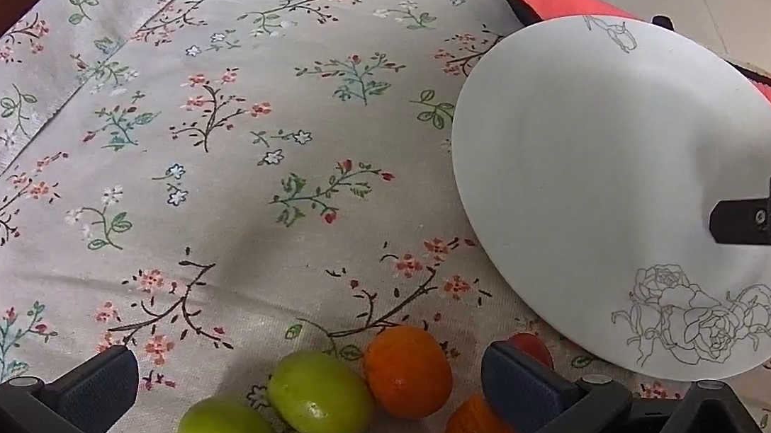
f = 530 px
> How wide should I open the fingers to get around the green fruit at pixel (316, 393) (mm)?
It's about 35 millimeters across.
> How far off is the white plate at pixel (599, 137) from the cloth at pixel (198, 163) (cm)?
I'd say 20.0 centimeters.
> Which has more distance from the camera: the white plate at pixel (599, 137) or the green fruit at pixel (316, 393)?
The white plate.
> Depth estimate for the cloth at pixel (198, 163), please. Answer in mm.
249 millimeters or so.
